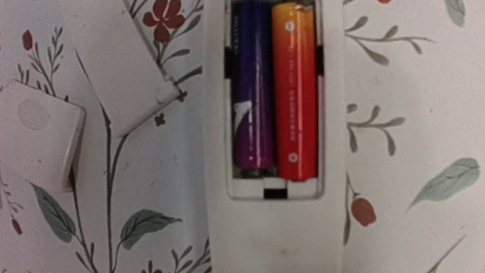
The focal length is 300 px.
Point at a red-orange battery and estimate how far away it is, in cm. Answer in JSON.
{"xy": [293, 19], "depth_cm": 6.9}
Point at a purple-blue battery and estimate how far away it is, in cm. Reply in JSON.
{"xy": [252, 41], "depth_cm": 7.1}
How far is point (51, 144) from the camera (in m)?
0.088
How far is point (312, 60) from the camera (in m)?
0.071
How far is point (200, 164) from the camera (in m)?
0.092
